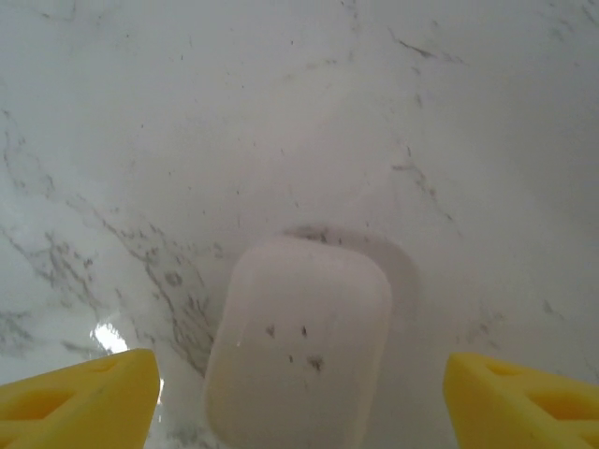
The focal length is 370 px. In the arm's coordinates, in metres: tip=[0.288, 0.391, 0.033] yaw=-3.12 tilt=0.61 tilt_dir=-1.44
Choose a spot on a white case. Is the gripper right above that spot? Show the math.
White case: pixel (299, 341)
Going straight down, the gripper lands at: (304, 363)
Offset right in the image ≈ -0.002 m
Offset up in the image ≈ 0.006 m
Image right, in the arm's axes = (cos(yaw), sin(yaw)) = (cos(-3.12), sin(-3.12)) = (-1.000, -0.022)
Image up, in the arm's axes = (-sin(yaw), cos(yaw)) = (0.022, -1.000)
Move = offset right * image right + offset up * image up = -0.002 * (-1.000, -0.022) + 0.006 * (0.022, -1.000) = (0.002, -0.006) m
Goal = tip + move = (0.288, 0.391) + (0.002, -0.006) = (0.290, 0.385) m
Length of the move = sqrt(0.002^2 + (-0.006)^2) = 0.006 m
Lined up (within 0.02 m)? 0.006 < 0.02, so yes
